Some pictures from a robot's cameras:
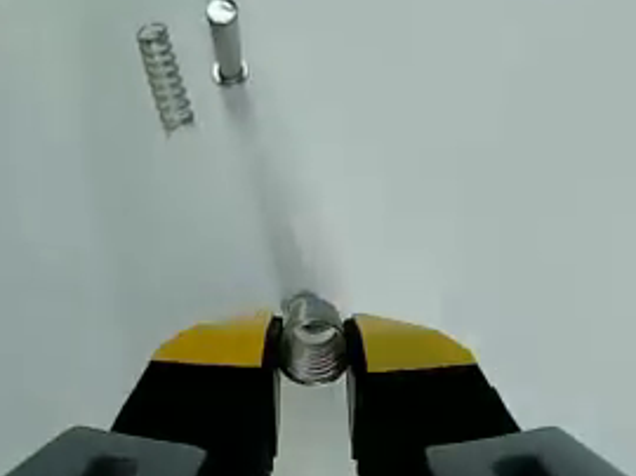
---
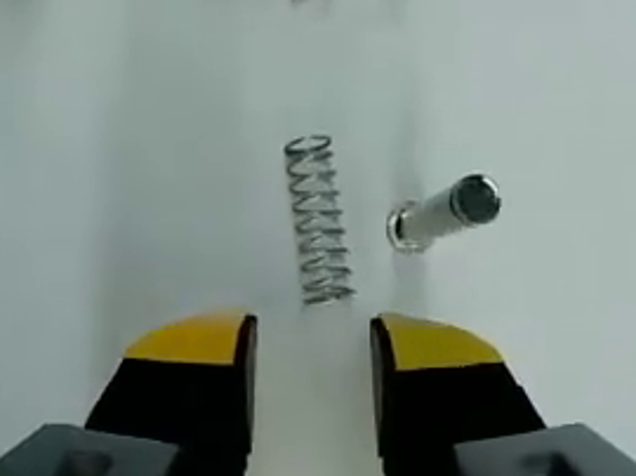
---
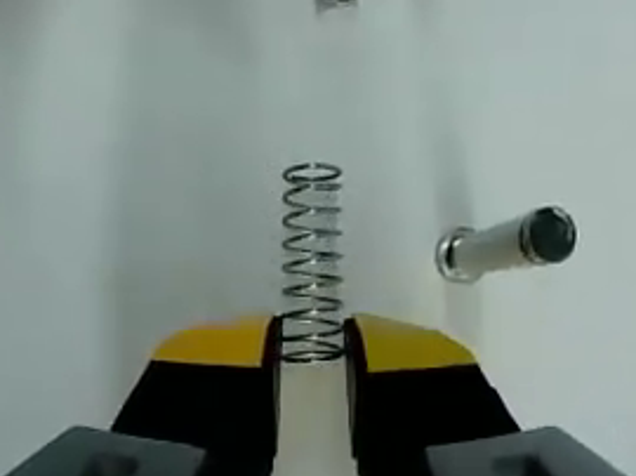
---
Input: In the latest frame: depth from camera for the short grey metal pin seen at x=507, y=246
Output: Maybe 10.5 cm.
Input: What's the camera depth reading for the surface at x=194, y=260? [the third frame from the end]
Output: Around 21.1 cm.
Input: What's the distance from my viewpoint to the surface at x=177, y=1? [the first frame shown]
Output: It's 23.2 cm away.
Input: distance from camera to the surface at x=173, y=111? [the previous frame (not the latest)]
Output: I'd estimate 15.6 cm.
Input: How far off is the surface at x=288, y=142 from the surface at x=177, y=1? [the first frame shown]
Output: Estimated: 9.8 cm.
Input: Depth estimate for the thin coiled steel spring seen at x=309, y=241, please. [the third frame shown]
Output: It's roughly 14.8 cm from the lens.
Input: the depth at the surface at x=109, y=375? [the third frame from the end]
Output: 19.7 cm or so.
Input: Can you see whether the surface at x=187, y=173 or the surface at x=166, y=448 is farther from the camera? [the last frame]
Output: The surface at x=187, y=173, I'd say.
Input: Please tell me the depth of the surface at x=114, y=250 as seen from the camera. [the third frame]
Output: I'd say 14.3 cm.
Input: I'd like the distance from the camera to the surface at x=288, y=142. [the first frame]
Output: Looks like 22.7 cm.
